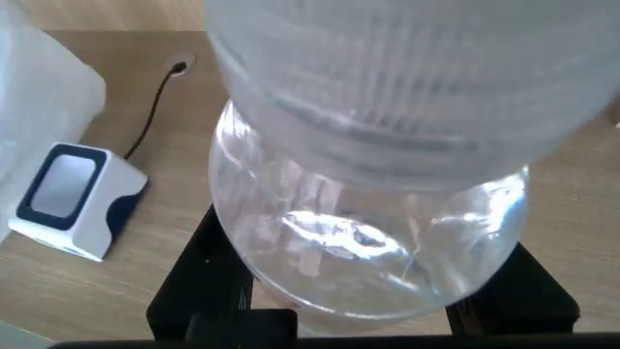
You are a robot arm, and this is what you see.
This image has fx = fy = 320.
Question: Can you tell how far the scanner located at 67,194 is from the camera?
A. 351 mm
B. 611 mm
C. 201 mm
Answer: A.

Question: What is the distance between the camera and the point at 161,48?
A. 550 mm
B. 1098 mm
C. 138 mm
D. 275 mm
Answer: A.

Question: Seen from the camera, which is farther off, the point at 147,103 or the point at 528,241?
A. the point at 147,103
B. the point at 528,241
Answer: A.

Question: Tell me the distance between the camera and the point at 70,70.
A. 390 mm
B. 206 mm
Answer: A.

